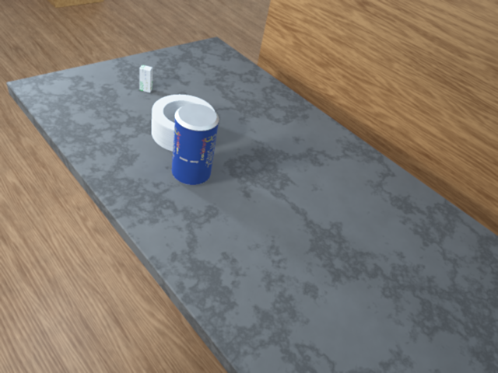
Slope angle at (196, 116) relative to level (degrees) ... 0
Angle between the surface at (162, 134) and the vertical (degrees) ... 0
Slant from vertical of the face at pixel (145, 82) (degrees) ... 0
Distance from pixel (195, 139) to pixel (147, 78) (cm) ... 29
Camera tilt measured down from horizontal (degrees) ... 44
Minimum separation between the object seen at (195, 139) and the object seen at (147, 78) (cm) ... 22
